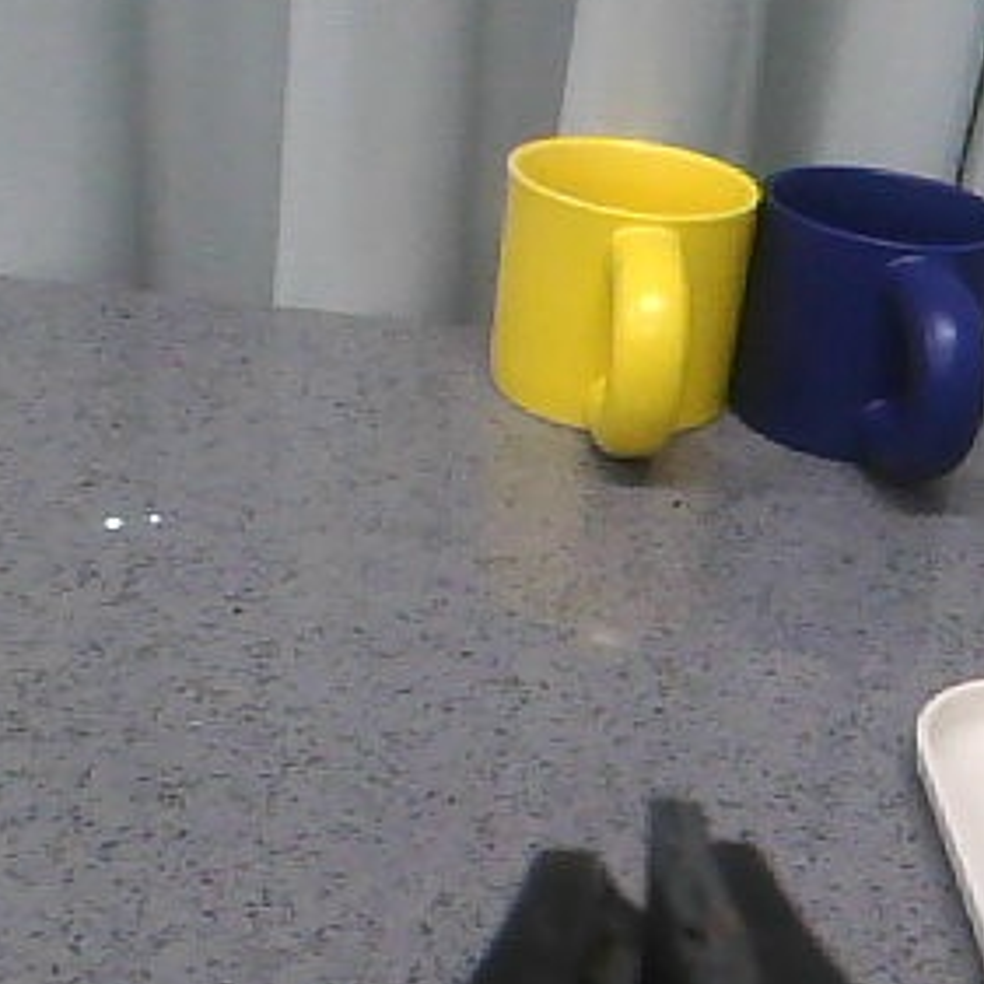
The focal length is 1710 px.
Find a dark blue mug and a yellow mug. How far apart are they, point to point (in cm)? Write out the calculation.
Dark blue mug: at (880, 264), depth ≈ 56.3 cm
Yellow mug: at (621, 229), depth ≈ 55.9 cm
Difference in the image plane ≈ 8.6 cm
Depth difference = 56.3 - 55.9 = 0.4 cm
Total distance = sqrt(difference in the image plane^2 + depth difference^2) = sqrt(8.6^2 + 0.4^2) = 8.6 cm
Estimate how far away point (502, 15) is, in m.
0.632
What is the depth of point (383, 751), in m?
0.419
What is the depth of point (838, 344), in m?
0.583
